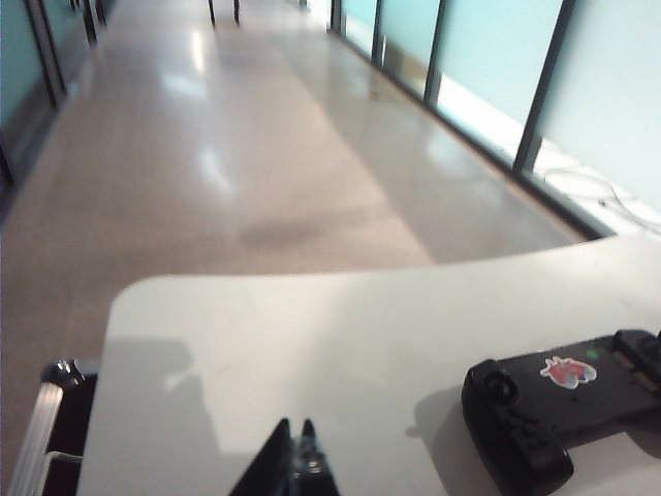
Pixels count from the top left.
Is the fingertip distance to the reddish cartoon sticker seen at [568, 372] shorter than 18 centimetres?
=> No
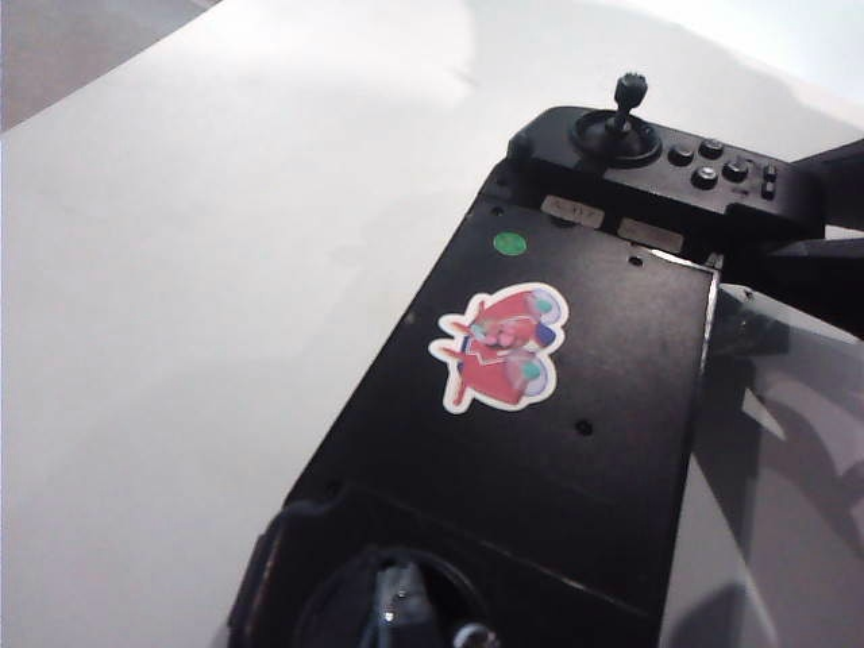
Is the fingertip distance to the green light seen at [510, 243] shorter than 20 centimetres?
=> Yes
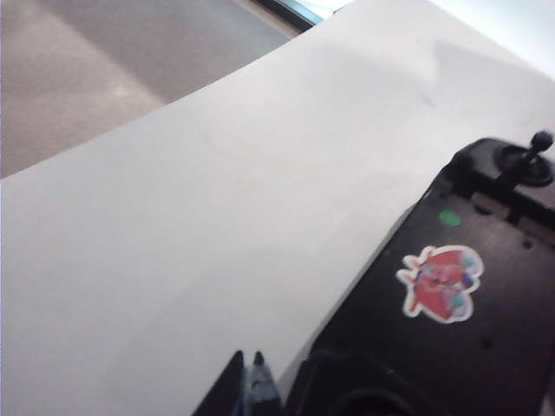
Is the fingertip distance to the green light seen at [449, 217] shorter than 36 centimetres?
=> Yes
